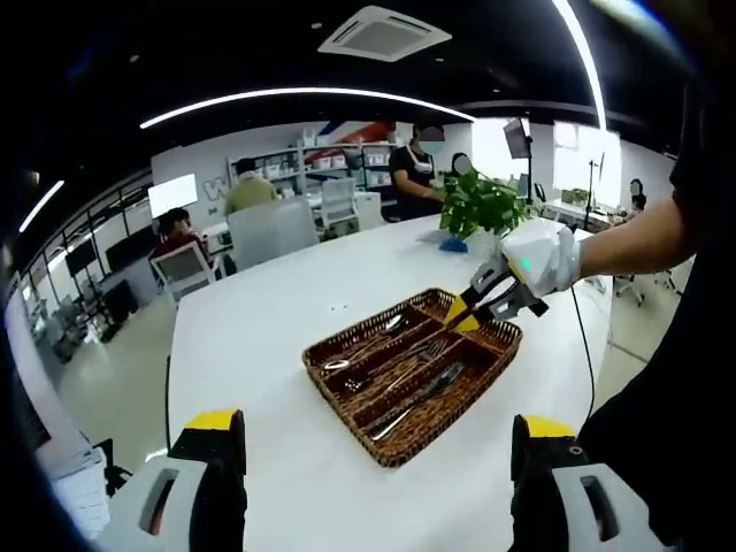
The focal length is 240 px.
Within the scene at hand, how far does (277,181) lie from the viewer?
4.314 metres

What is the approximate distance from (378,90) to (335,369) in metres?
4.867

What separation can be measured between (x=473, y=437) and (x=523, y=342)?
257 millimetres

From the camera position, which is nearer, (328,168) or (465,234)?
(465,234)

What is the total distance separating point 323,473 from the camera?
0.262 metres

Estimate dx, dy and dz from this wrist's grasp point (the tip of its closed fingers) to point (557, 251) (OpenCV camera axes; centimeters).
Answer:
(16.6, -9.5, 5.8)

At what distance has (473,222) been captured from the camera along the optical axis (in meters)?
0.763

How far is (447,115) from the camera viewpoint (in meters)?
4.637

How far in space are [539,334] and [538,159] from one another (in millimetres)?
5518

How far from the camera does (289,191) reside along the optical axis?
452.7cm

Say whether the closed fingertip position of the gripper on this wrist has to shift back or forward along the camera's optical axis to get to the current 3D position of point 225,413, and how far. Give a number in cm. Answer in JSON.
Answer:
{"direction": "back", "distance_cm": 4.3}

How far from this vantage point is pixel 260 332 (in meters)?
0.549

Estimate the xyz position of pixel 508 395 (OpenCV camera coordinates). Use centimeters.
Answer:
(21.3, 16.2, 34.9)

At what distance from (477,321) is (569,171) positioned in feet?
18.089

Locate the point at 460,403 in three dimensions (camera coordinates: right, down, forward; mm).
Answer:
(108, 144, 303)

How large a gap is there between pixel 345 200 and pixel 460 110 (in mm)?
4157

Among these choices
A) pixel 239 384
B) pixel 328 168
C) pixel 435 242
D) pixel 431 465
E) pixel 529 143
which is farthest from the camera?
pixel 328 168

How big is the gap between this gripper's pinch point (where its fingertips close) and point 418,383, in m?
0.269

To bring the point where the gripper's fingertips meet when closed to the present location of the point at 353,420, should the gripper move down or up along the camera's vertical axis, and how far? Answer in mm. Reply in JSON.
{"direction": "down", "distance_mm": 108}

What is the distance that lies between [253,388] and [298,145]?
5001 millimetres

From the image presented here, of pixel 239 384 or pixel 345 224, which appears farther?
pixel 345 224

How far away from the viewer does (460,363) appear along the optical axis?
0.415 meters

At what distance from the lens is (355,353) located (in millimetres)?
465

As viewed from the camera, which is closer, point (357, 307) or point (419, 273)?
point (357, 307)

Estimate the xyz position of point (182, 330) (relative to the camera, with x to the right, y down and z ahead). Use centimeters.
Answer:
(-63.3, 10.0, 57.1)

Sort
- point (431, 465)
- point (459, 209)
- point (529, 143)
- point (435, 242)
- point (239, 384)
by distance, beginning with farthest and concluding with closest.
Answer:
point (529, 143), point (435, 242), point (459, 209), point (239, 384), point (431, 465)

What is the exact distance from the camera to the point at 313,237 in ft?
3.901
